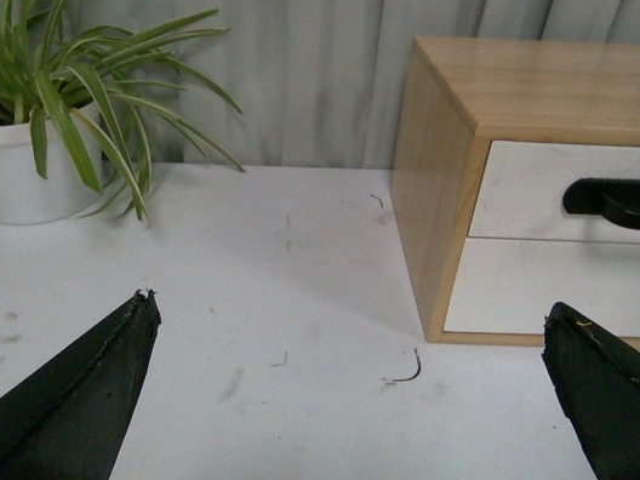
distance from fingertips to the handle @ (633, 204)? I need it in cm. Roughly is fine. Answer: 32 cm from the fingertips.
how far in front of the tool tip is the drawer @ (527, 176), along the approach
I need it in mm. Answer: About 224 mm.
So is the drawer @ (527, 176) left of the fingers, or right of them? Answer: For the drawer @ (527, 176), it's right.
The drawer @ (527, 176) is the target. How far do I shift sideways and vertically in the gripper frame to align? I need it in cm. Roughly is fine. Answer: You'd move 15 cm to the right and 9 cm down.
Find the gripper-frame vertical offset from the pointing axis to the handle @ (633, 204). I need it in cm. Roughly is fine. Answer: The gripper's vertical error to the handle @ (633, 204), expressed in its own frame, is 10 cm down.
